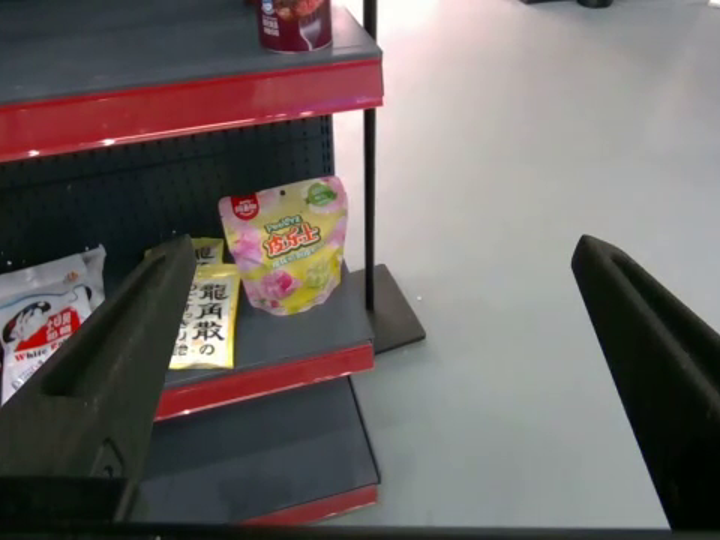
[request] What's the z-distance of the point at (27, 270) from the camera, in centimetres?
[reply] Maybe 73.1 cm.
[request] What's the front-to-back distance from the point at (198, 38) to the point at (605, 63), relative to the camera, in centimetres?
[reply] 210.6 cm.
[request] Is the point at (471, 513) farther from the camera than the point at (479, 30)? Answer yes or no.
[reply] No
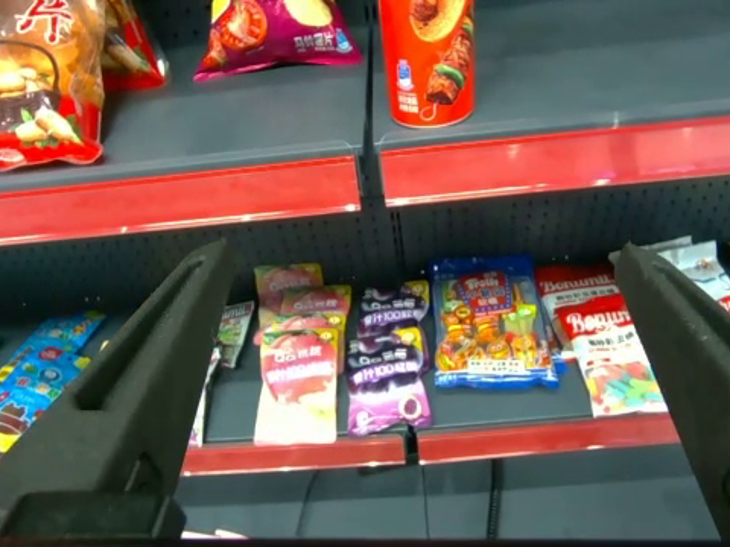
[request] What's the z-distance of the point at (201, 490) from the camera, in centimetres?
[reply] Maybe 101.0 cm.
[request] What's the front-to-back distance from the point at (107, 477) to the point at (418, 248), relative to the camera, in centimetres?
[reply] 72.7 cm.
[request] Is the point at (493, 486) farther from the camera than the point at (461, 187)? Answer yes or no.
[reply] Yes
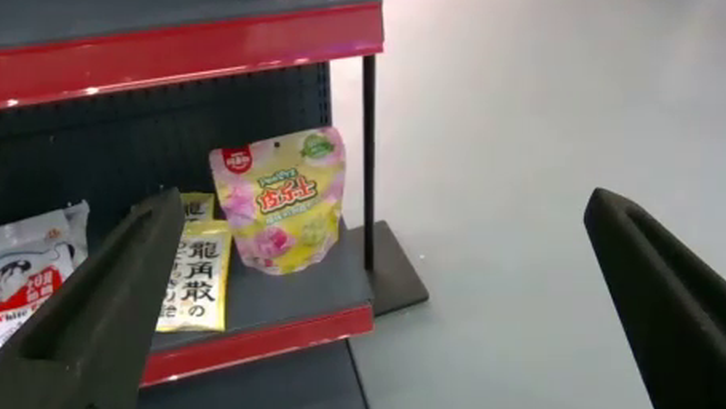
[request] What's the z-distance of the point at (506, 336) from the camera, in centimetres?
[reply] Maybe 130.0 cm.
[request] What's the front-to-back distance from the point at (580, 315) to the point at (495, 18), relative to the camera, in centimetres?
[reply] 113.6 cm.
[request] Is the point at (176, 142) farther from the camera than the point at (589, 384)? Answer yes or no.
[reply] No
